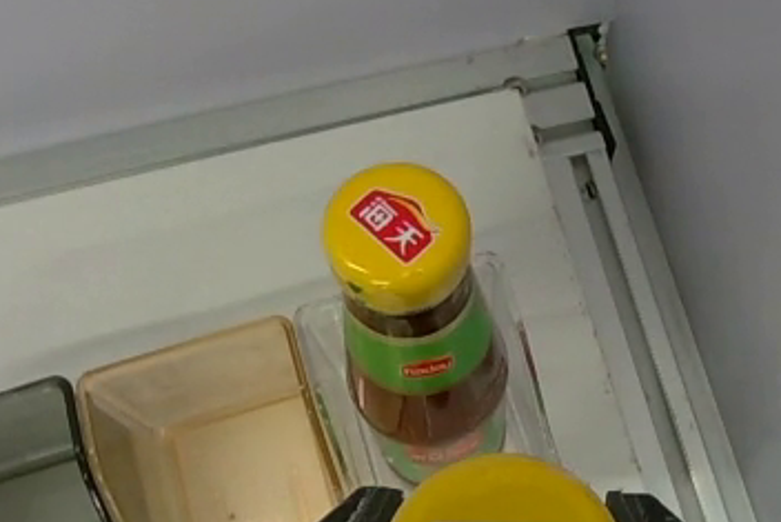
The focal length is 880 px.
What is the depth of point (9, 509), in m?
0.36
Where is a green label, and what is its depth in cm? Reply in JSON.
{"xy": [433, 363], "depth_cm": 22.9}
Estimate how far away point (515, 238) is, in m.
0.40
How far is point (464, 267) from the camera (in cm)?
19.7
